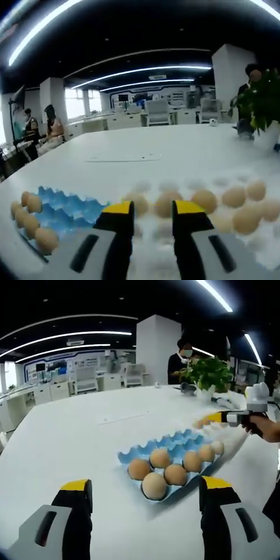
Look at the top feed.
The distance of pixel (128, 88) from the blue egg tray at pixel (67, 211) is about 6.51m.
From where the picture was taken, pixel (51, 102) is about 3.19m away.
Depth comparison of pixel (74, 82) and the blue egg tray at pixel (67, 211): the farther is pixel (74, 82).
